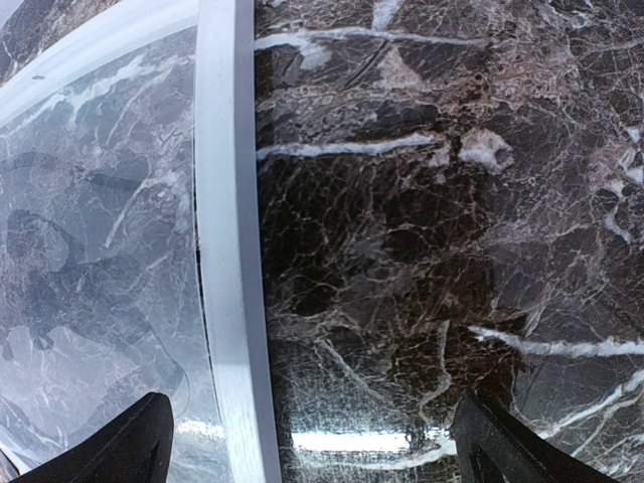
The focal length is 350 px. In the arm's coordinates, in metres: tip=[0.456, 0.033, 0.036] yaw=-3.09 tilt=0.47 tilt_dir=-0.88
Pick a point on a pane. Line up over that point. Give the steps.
Pane: pixel (104, 329)
Spot straight below the gripper: (332, 385)
Offset right in the image ≈ -0.118 m
Offset up in the image ≈ 0.004 m
Image right, in the arm's axes = (cos(yaw), sin(yaw)) = (cos(-3.09), sin(-3.09)) = (-0.999, -0.052)
Image up, in the arm's axes = (-sin(yaw), cos(yaw)) = (0.052, -0.999)
Move = offset right × image right + offset up × image up = -0.118 × (-0.999, -0.052) + 0.004 × (0.052, -0.999) = (0.118, 0.002) m
Goal = tip + move = (0.456, 0.033) + (0.118, 0.002) = (0.574, 0.035) m
Distance to move = √(0.118² + 0.002²) = 0.118 m
Lined up before moving (within 0.02 m)? 0.118 ≥ 0.02, so no
